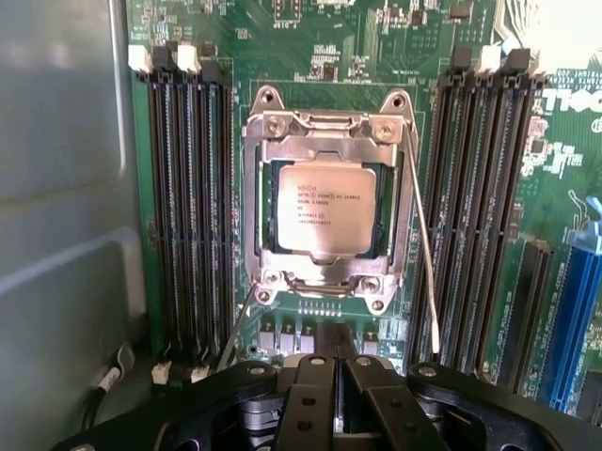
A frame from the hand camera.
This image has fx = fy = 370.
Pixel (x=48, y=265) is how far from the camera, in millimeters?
130 millimeters

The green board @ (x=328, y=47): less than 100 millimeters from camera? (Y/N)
N

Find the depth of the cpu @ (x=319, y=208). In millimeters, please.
163 millimeters

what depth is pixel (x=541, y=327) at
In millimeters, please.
175 millimeters

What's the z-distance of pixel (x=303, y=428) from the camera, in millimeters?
78 millimeters

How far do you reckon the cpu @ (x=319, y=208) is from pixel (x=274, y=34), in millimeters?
75 millimeters

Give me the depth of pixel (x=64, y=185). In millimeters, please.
133 millimeters

